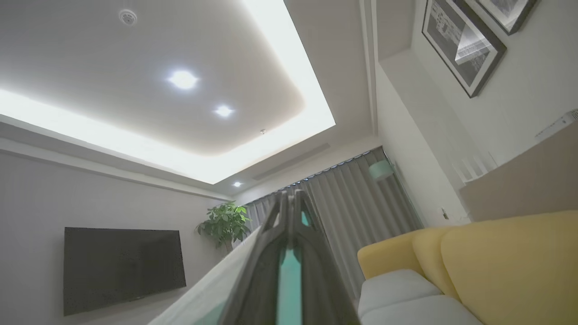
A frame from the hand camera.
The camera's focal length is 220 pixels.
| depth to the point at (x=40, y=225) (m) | 1.77 |
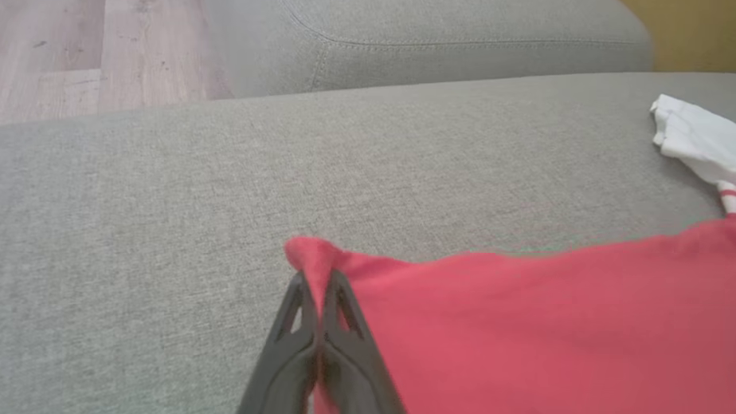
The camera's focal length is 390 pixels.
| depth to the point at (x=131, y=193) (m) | 0.17 |
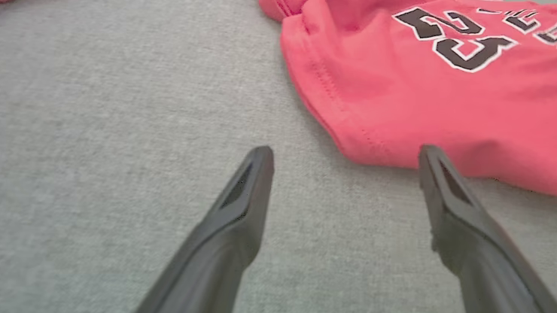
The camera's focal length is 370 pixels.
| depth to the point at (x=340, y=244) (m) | 0.15 |
